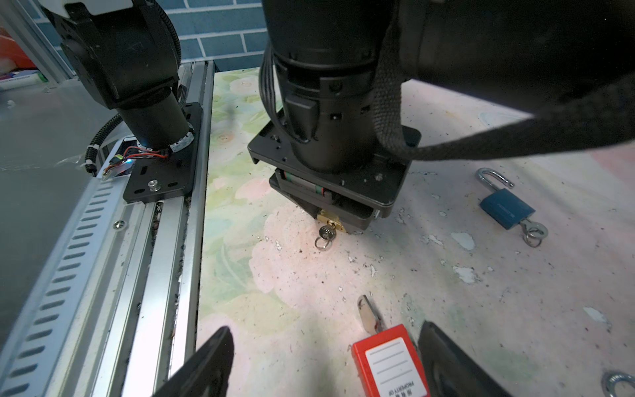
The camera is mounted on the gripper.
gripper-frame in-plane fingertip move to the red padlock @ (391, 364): right 4.5 cm and down 6.0 cm
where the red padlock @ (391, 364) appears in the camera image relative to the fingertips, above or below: below
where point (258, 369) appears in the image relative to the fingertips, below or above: below
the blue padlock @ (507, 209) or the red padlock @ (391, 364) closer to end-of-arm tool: the red padlock
